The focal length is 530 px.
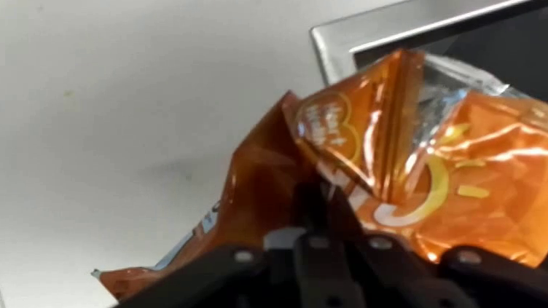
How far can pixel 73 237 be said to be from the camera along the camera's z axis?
24.9 cm

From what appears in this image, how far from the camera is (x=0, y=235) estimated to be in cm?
24.0

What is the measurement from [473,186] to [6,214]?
20.1cm

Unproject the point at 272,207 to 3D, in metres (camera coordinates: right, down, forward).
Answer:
(-0.001, 0.016, 0.159)

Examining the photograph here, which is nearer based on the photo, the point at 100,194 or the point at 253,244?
the point at 253,244

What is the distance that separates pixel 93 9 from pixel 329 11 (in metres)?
0.120

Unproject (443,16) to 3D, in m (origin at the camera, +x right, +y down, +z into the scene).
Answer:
(0.090, -0.074, 0.299)

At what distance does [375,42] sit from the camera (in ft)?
0.949

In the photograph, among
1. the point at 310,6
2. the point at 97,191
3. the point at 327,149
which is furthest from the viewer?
the point at 310,6

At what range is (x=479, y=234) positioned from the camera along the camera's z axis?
157 mm

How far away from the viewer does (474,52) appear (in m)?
0.307

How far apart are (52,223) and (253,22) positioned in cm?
14.1

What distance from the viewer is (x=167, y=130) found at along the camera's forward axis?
26.1 cm

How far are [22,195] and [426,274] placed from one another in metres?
0.197

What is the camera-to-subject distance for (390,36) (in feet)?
0.956

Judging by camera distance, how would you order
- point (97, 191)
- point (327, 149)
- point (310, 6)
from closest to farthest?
point (327, 149) → point (97, 191) → point (310, 6)

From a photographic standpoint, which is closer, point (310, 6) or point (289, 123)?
point (289, 123)

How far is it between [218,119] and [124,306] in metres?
0.175

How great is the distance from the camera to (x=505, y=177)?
0.513ft

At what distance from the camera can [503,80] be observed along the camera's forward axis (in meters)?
0.311

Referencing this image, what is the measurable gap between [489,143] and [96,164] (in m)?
0.175

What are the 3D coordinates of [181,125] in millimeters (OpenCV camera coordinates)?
(-46, -14, 263)

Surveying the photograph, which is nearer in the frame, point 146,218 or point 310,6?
point 146,218
